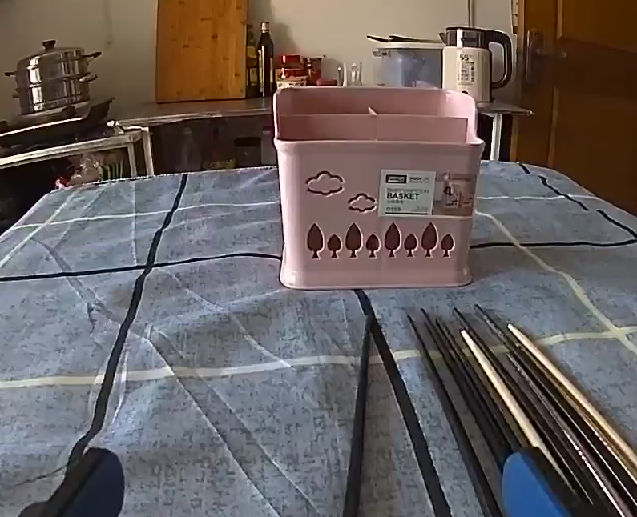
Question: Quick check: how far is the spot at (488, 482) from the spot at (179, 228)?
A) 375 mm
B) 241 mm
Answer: A

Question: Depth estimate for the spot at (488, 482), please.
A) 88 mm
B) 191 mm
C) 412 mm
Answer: B

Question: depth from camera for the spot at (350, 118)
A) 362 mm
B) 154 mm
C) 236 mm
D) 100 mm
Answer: A

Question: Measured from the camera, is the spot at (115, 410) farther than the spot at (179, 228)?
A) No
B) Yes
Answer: A

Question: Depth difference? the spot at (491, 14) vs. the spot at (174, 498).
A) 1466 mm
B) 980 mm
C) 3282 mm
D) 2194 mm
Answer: A

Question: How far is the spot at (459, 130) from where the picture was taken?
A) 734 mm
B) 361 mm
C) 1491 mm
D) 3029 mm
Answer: B

